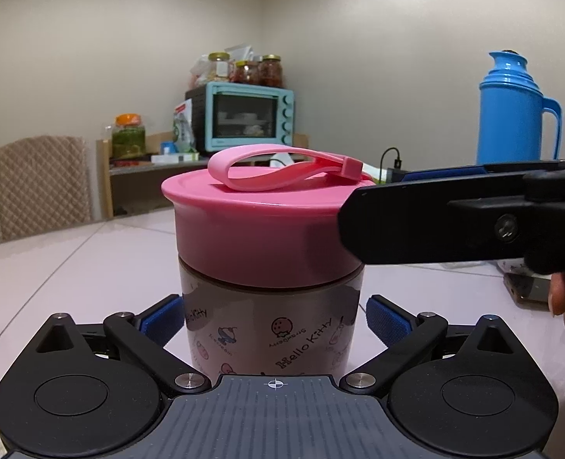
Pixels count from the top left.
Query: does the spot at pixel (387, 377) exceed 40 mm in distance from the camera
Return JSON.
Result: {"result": true}
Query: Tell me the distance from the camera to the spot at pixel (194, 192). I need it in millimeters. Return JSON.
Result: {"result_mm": 87}
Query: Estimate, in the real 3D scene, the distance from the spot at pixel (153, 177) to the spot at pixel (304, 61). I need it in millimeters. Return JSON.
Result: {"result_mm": 852}
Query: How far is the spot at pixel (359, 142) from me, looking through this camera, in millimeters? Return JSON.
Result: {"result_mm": 1071}
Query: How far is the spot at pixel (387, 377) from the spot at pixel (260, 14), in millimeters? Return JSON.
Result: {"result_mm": 1737}
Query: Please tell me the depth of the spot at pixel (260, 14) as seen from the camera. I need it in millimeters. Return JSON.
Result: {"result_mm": 1283}
